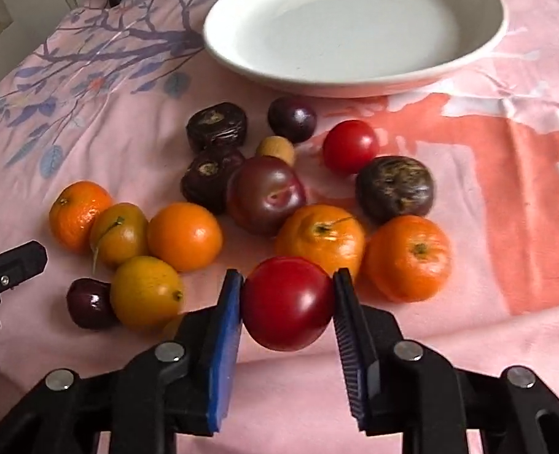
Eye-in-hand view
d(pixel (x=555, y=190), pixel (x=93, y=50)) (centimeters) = 50.1
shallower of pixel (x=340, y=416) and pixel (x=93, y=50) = pixel (x=340, y=416)
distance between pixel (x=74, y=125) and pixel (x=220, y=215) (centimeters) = 20.1
